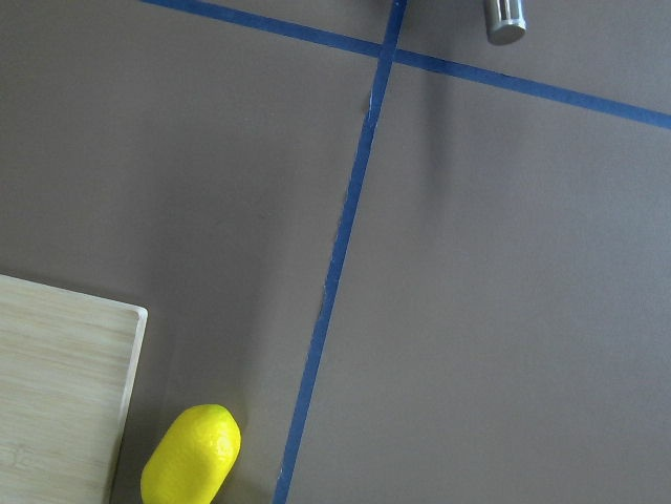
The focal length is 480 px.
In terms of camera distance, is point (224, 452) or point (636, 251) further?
point (636, 251)

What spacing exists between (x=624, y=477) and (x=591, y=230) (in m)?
0.195

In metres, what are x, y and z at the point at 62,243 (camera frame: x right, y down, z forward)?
(-0.208, -0.006, 0.367)

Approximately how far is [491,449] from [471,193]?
199mm

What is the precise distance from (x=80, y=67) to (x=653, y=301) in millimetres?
473

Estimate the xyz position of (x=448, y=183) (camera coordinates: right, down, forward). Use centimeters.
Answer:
(8.5, -5.1, 37.0)

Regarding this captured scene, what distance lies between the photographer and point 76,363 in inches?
14.23

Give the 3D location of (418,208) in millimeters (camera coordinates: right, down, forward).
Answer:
(63, -32, 370)

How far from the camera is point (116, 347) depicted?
1.187 feet

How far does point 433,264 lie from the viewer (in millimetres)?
372

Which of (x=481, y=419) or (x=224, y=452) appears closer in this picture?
(x=224, y=452)

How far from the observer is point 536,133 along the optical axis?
0.370 m

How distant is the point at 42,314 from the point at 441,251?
11.94 inches

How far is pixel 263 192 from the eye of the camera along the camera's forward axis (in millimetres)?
369

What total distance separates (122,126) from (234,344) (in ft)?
0.609

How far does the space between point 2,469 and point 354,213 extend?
1.072 ft

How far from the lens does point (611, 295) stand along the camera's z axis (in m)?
0.374

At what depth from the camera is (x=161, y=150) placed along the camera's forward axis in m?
0.367

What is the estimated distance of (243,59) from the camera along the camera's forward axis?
1.200 ft

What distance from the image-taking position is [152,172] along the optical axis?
0.367 m
